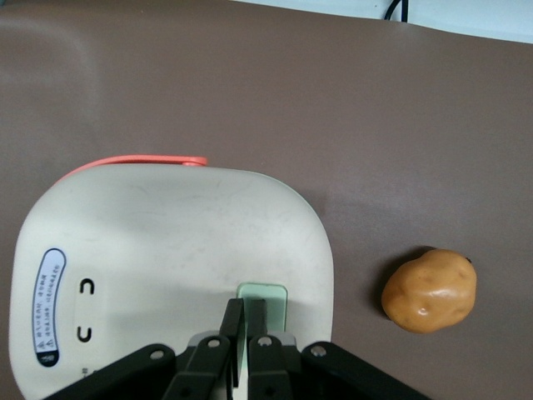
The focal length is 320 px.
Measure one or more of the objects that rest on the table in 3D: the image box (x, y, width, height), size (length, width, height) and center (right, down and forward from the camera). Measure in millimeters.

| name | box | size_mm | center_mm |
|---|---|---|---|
| brown potato | [381, 249, 95, 84] | [88, 63, 57] | [156, 88, 315] |

